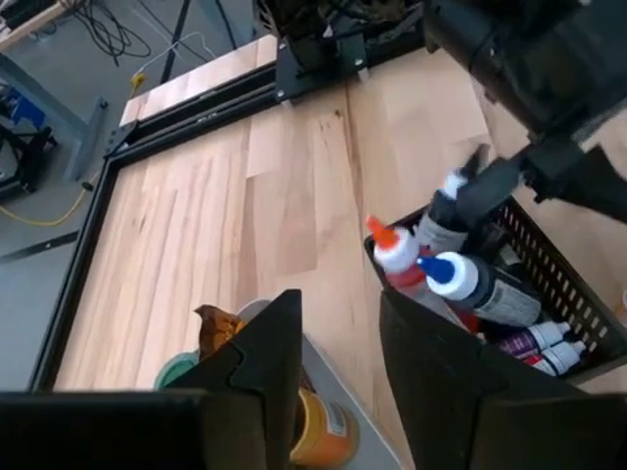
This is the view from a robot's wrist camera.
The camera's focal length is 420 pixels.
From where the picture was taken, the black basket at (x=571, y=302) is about 0.270m away.
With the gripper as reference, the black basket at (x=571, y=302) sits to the right.
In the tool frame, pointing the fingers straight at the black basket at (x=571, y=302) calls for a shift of 0.162m right and 0.075m down.
